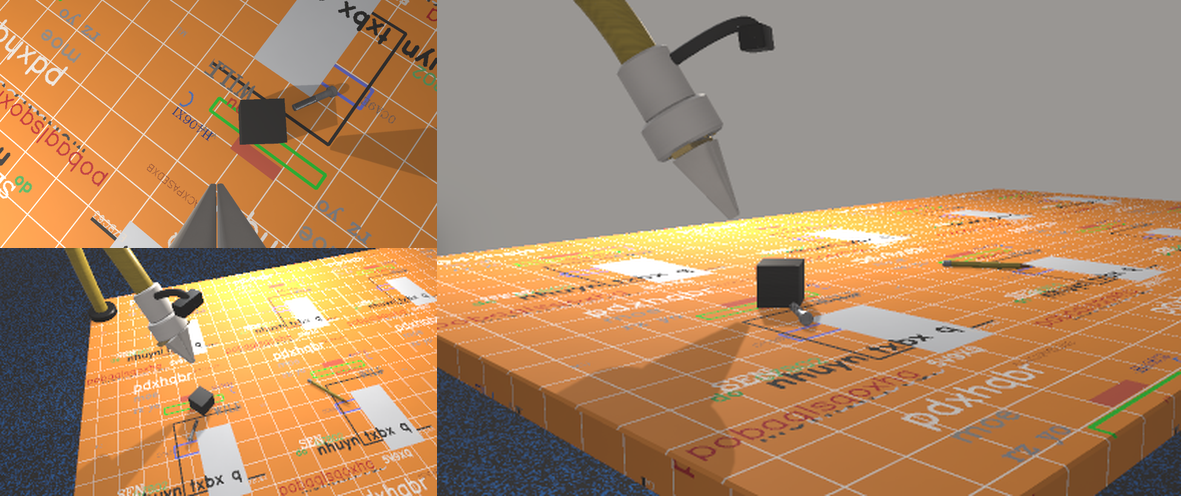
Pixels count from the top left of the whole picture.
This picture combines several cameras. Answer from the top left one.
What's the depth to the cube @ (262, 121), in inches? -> 7.9 in
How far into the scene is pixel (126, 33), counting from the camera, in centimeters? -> 26.2 cm
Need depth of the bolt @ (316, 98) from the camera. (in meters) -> 0.234 m
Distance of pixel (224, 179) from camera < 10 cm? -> no
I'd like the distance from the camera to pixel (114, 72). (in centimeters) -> 25.7 cm
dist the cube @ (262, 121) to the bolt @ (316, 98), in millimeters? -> 77 mm
